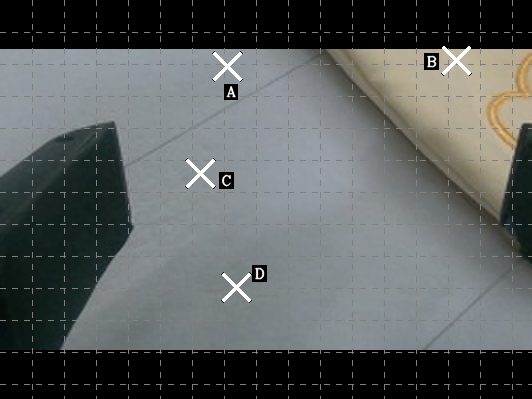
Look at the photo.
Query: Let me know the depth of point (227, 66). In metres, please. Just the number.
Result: 0.158
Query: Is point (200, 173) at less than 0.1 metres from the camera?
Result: no
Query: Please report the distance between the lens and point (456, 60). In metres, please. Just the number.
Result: 0.145
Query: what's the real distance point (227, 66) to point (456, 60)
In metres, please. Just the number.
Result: 0.076
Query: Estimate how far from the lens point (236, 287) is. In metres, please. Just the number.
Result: 0.126
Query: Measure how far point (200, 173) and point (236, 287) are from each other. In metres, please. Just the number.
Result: 0.037
